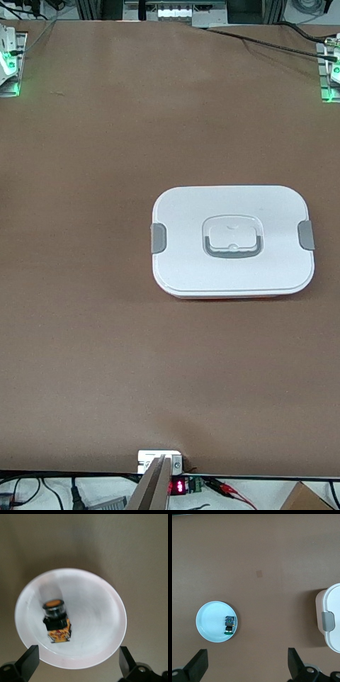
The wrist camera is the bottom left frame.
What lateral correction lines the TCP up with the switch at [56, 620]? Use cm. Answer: left: 3.9 cm
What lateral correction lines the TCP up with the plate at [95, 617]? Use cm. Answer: right: 2.3 cm
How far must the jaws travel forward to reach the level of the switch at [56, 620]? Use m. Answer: 0.047 m
